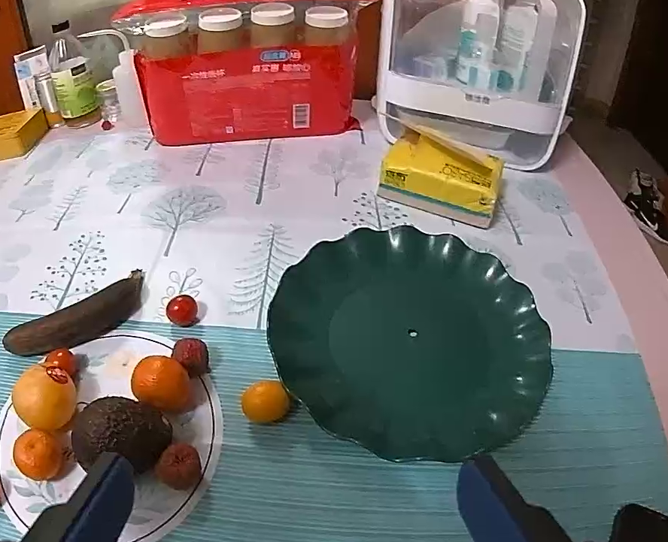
The camera depth at the spot at pixel (593, 149) is 232.8 cm.
The distance from the camera to the spot at pixel (362, 513) is 27.6 cm.
Along the camera's viewing axis, the spot at pixel (587, 98) is 278.5 cm out.
